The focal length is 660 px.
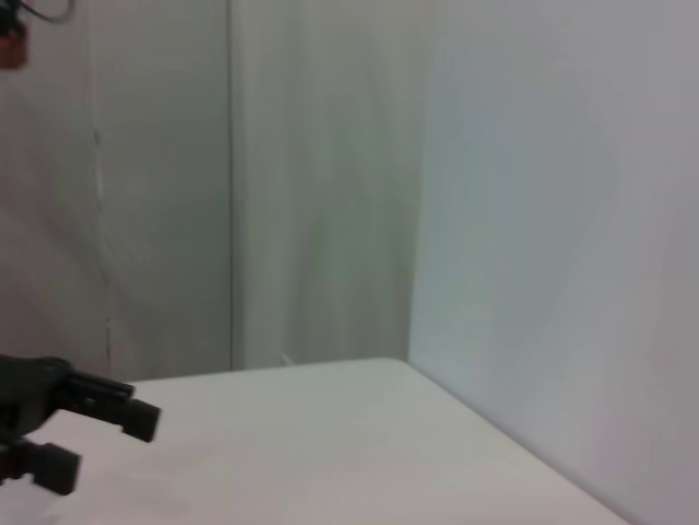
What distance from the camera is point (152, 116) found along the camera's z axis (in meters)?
1.786

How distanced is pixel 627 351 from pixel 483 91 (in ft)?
0.921

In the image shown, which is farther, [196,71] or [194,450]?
[196,71]

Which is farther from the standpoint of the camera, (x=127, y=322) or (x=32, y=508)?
(x=127, y=322)

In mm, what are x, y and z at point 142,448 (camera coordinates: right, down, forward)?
(-180, 155, 561)

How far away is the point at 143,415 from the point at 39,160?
157.4 centimetres

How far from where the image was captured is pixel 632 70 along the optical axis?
47.6cm

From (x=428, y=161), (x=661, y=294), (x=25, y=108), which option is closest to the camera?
(x=661, y=294)

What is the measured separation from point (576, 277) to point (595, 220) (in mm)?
52

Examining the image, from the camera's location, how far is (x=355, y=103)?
1.050m

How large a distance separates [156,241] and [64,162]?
31.3cm

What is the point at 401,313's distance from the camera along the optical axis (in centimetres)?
98.2

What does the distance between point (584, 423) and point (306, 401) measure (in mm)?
270

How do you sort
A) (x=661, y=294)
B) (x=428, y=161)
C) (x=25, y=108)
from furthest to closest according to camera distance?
(x=25, y=108), (x=428, y=161), (x=661, y=294)

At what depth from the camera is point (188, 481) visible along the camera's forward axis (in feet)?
1.696

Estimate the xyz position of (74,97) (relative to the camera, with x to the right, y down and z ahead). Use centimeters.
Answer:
(-72.8, -42.9, 172.3)

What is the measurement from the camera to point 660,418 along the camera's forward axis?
478mm

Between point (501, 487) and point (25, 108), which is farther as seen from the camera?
point (25, 108)

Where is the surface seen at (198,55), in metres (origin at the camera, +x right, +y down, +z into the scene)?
(-0.421, -0.554, 1.766)

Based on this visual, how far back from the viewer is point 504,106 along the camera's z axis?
61.0 cm

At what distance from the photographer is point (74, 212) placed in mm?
1799

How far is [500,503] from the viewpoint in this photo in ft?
1.706

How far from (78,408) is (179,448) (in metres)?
0.222
